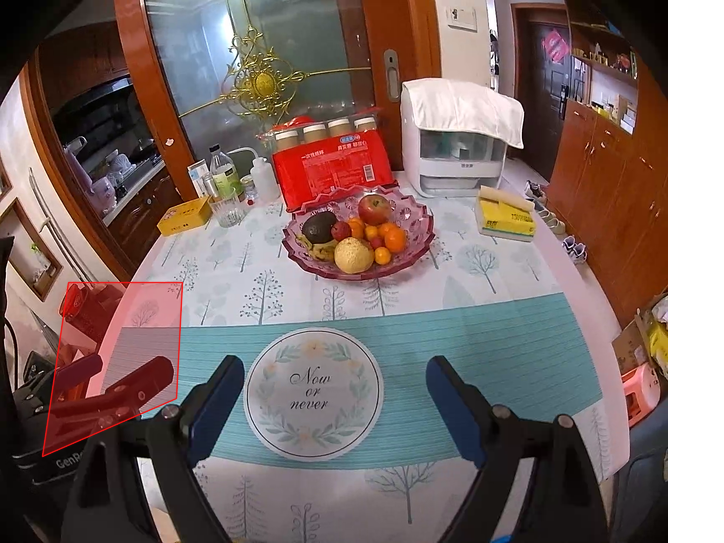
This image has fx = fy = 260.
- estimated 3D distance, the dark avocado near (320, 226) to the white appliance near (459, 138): 38.6 cm
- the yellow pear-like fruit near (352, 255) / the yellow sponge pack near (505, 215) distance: 34.8 cm
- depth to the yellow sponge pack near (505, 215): 43.7 cm
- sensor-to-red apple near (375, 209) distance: 46.1 cm
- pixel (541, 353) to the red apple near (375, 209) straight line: 39.4 cm
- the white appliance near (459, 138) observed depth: 45.7 cm
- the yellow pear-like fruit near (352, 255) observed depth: 40.4 cm
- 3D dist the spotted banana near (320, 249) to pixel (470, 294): 27.0 cm
